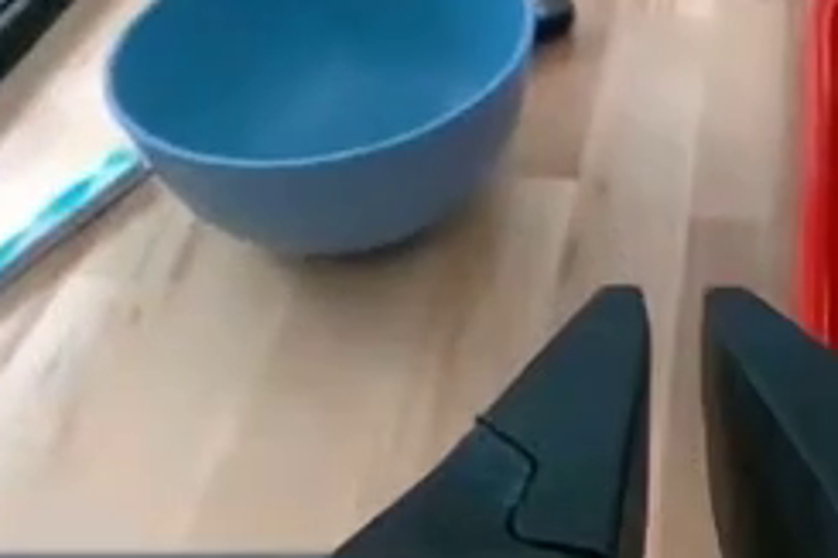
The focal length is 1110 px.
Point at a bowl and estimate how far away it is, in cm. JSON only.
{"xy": [316, 70], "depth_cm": 45.9}
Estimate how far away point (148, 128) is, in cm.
38.6
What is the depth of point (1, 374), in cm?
37.2
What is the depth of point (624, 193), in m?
0.426
